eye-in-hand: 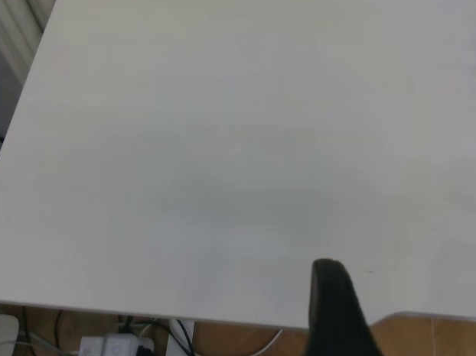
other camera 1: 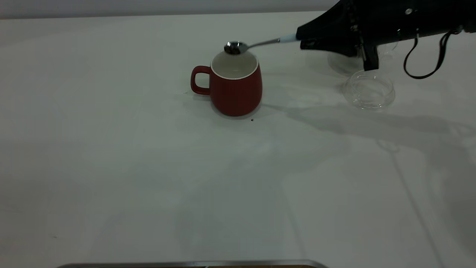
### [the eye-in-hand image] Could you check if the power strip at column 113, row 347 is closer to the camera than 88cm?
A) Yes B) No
B

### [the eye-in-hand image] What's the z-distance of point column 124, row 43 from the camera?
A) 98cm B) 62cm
B

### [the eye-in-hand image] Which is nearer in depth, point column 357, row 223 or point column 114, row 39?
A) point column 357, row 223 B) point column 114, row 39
A

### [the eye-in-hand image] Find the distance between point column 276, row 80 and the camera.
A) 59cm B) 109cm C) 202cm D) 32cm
A

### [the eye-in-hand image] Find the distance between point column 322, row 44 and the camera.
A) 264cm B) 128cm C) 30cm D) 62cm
D

